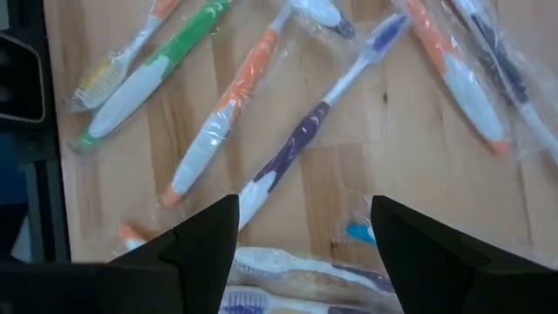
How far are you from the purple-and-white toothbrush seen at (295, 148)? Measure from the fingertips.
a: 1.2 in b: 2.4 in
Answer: b
